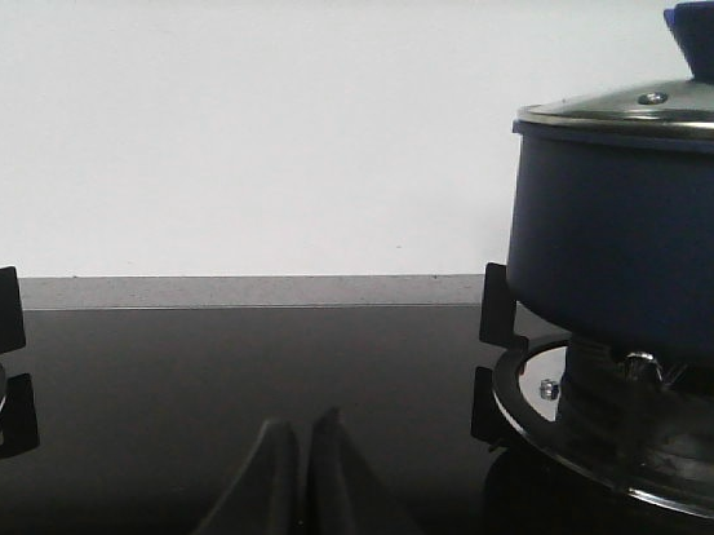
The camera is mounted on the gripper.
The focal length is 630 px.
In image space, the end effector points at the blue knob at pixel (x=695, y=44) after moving up.
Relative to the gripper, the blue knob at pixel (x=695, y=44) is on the right.
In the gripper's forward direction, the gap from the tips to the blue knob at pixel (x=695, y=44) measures 192mm.
